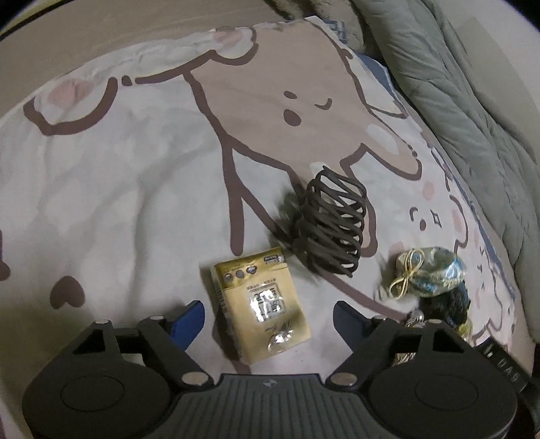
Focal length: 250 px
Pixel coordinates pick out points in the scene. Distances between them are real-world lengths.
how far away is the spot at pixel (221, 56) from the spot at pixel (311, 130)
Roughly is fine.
15 cm
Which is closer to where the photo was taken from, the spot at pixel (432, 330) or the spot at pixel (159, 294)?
the spot at pixel (432, 330)
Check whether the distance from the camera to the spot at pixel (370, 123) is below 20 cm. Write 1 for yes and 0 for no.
0
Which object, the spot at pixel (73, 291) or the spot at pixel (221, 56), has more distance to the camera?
the spot at pixel (221, 56)
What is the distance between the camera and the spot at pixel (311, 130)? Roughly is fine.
28 cm
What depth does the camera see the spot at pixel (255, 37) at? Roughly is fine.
26 cm
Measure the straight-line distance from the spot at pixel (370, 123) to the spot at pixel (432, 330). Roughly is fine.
36 cm
